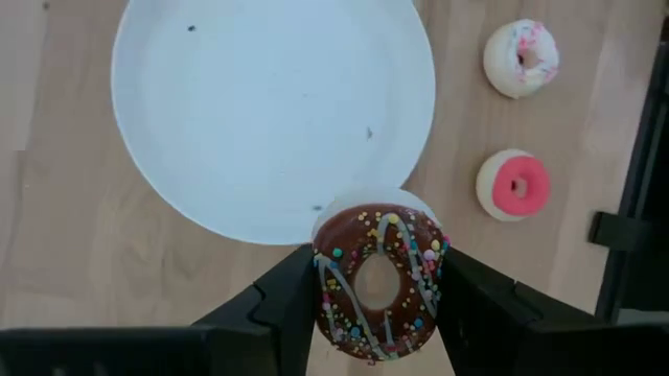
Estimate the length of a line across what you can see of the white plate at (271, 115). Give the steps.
Actual size ≈ 18.8 cm
Edge pixels: (117, 122), (432, 122)
Size in pixels = 432 − 117 = 315 px
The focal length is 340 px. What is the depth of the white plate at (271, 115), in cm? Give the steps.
Depth = focal length × actual size ÷ size in pixels = 340 × 18.8 ÷ 315 = 20.3 cm
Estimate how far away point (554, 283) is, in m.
0.255
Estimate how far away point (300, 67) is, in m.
0.221
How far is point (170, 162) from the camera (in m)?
0.202
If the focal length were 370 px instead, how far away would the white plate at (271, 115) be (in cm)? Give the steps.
Depth = focal length × actual size ÷ size in pixels = 370 × 18.8 ÷ 315 = 22.1 cm
